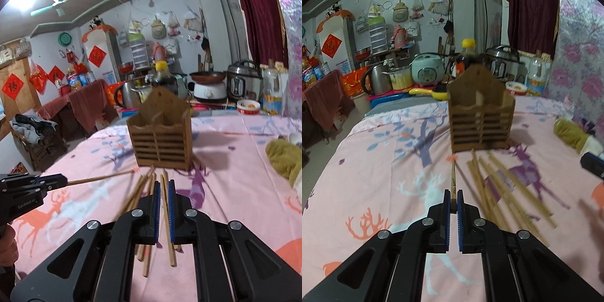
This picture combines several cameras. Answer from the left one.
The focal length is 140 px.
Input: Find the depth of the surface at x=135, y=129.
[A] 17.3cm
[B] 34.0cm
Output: [B] 34.0cm
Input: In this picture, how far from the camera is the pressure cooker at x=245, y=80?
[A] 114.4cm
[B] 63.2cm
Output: [B] 63.2cm
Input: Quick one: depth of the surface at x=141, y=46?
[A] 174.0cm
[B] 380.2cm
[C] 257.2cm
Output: [A] 174.0cm
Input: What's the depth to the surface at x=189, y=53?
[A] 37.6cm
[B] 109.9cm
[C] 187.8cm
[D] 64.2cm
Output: [C] 187.8cm
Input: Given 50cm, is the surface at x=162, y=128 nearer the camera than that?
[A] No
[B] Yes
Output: [B] Yes
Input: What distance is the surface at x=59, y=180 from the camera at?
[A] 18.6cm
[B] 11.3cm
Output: [A] 18.6cm
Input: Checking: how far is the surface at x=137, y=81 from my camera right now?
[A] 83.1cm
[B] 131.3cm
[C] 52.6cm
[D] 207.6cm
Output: [D] 207.6cm
